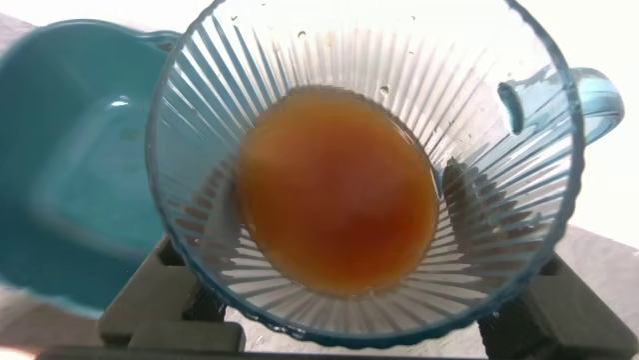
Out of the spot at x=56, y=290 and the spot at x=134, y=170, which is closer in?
spot at x=56, y=290
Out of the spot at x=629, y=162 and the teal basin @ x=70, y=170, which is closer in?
teal basin @ x=70, y=170
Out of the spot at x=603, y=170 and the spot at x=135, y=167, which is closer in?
spot at x=135, y=167
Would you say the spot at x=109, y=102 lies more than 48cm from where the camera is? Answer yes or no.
no
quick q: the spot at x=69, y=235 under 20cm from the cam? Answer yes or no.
no
